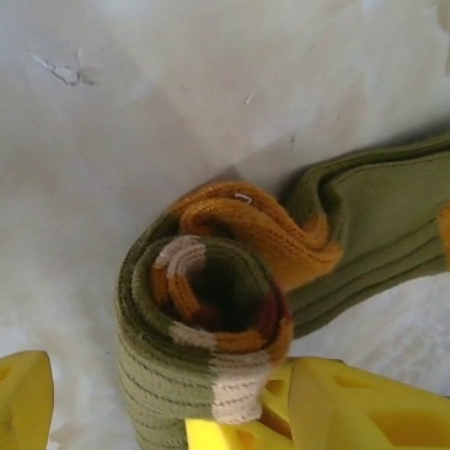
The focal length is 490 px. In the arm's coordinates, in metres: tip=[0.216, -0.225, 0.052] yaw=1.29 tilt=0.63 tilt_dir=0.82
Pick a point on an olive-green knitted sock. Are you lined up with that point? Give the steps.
Olive-green knitted sock: at (397, 212)
Where the gripper would land if it went straight down: (141, 334)
Error right in the picture ~ 0.111 m
Error up in the picture ~ -0.029 m (as if seen from straight overhead; perspective puts the point's pixel above the landing spot)
Picture right, in the arm's axes = (cos(yaw), sin(yaw)) = (cos(1.29), sin(1.29)) = (0.277, 0.961)
Picture up, in the arm's axes = (-sin(yaw), cos(yaw)) = (-0.961, 0.277)
Move = error right * picture right + error up * picture up = 0.111 * (0.277, 0.961) + (-0.029) * (-0.961, 0.277) = (0.059, 0.099) m
Goal = tip + move = (0.216, -0.225) + (0.059, 0.099) = (0.275, -0.126) m
Distance to move = sqrt(0.059**2 + 0.099**2) = 0.115 m
Lined up (within 0.02 m)? 0.115 >= 0.02, so no
